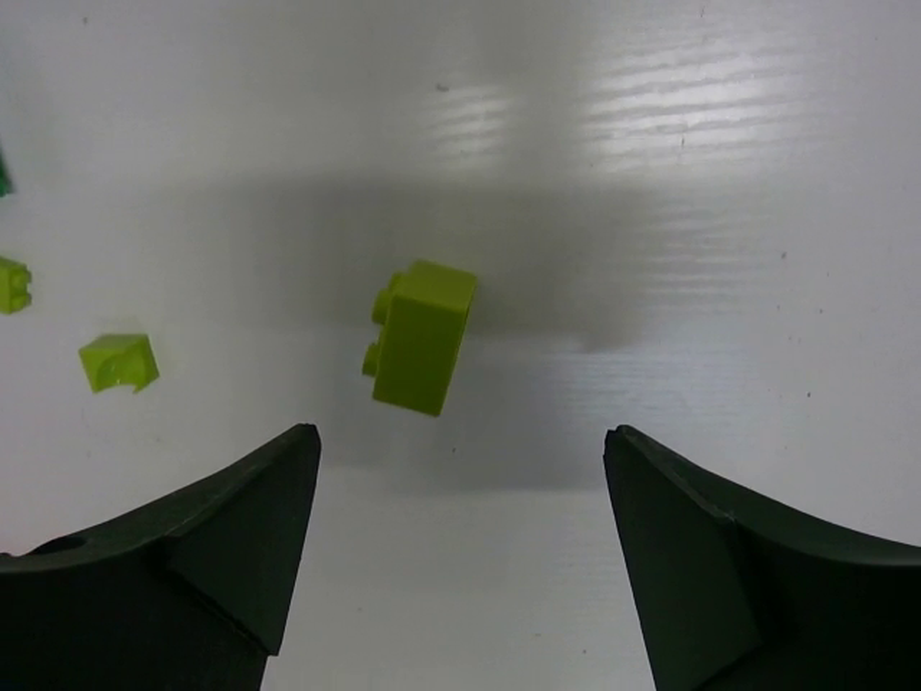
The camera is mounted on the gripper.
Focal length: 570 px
### Which way, and how far, should the hand shift sideways to be centered on the small yellow-green lego at [420, 310]?
left: 1.0 centimetres

### Project the fingertip-to-small yellow-green lego at [420, 310] vector onto the approach axis: how long is it?
~2.0 centimetres

